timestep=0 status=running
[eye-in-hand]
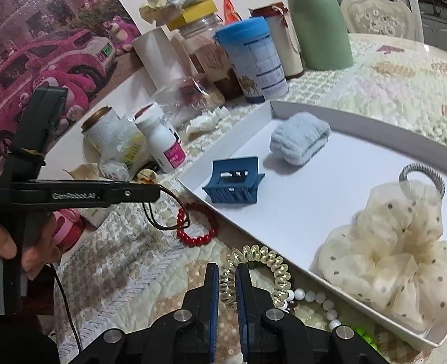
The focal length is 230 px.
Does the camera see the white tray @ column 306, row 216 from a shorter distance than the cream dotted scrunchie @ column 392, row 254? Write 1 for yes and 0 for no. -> 0
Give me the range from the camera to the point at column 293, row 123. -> 27.4 centimetres
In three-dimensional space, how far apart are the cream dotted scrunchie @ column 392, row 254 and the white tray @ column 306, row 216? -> 10.3 centimetres
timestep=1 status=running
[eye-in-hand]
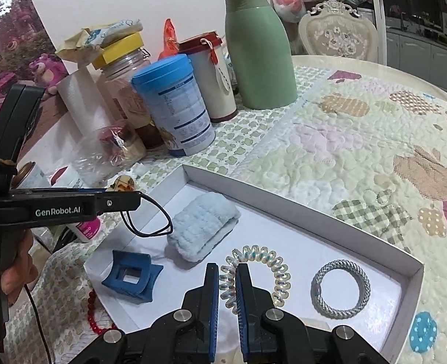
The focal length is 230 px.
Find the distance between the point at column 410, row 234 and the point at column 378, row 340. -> 12.9 centimetres
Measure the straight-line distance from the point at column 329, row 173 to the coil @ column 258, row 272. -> 17.3 centimetres
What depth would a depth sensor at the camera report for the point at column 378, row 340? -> 13.0 centimetres
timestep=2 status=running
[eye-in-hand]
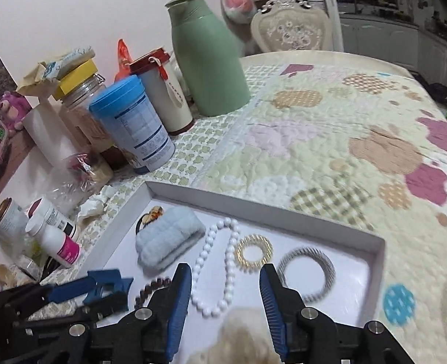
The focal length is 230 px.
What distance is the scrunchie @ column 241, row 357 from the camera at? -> 13.7 centimetres
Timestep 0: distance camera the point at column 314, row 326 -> 14.6 centimetres
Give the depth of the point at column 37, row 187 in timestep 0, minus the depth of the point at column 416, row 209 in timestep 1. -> -8.9 centimetres
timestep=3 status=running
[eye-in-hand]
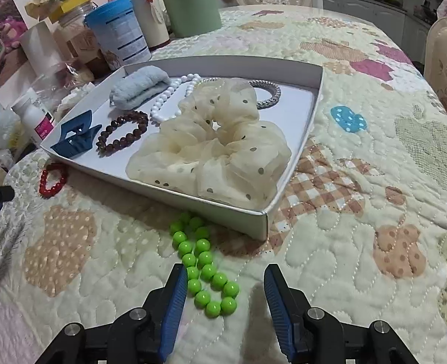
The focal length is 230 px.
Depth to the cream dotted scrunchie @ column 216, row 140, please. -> 17.1 centimetres
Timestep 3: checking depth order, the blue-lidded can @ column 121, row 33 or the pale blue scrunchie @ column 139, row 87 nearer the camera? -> the pale blue scrunchie
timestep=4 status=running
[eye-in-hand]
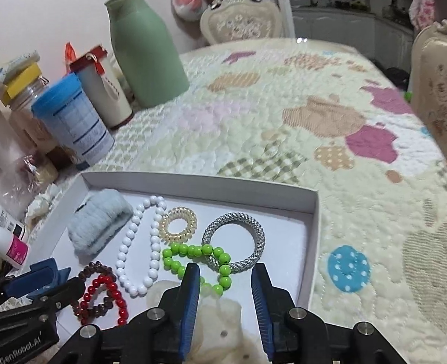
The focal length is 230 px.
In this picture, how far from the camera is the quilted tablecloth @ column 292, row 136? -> 29.2 centimetres
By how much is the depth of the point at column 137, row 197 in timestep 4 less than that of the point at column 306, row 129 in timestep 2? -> 8.8 centimetres
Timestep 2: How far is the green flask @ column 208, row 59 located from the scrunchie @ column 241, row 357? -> 47.8 centimetres
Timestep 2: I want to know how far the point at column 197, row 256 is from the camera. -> 25.7 centimetres
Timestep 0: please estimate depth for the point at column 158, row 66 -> 47.0 centimetres
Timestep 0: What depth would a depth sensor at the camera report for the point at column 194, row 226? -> 28.0 centimetres
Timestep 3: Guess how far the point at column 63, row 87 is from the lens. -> 39.1 centimetres
